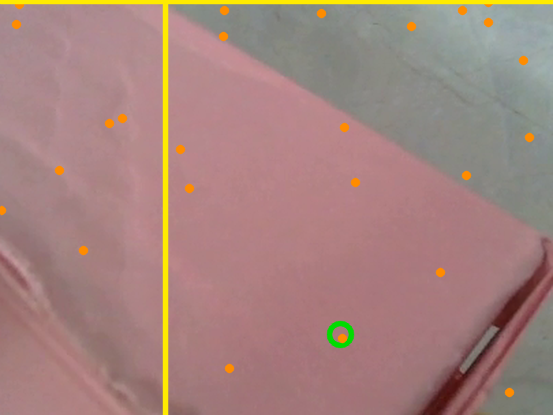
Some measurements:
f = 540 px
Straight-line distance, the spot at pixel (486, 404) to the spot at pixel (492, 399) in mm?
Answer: about 2 mm
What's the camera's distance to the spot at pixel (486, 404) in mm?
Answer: about 133 mm
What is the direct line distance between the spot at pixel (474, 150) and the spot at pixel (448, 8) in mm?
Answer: about 56 mm
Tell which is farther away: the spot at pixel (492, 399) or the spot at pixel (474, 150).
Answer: the spot at pixel (474, 150)
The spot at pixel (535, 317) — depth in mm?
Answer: about 139 mm
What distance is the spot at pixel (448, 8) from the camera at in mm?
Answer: about 185 mm
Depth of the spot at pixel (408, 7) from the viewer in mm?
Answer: about 189 mm
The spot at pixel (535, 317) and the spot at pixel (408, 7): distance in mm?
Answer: about 115 mm
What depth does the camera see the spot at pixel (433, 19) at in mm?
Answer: about 185 mm
